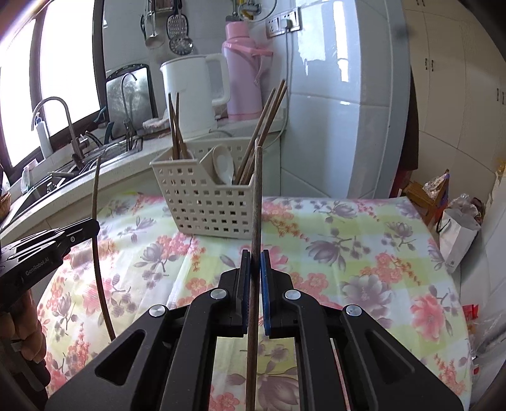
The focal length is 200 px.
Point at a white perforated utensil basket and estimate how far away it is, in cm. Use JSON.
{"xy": [204, 207], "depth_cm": 29.2}
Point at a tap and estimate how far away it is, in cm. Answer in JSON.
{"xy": [130, 129], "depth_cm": 72.8}
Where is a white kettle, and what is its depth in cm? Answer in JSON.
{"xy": [185, 74], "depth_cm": 42.4}
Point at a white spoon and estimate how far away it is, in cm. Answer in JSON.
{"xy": [222, 157], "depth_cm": 30.8}
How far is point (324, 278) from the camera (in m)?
0.253
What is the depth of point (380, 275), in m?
0.240
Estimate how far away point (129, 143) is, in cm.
52.1
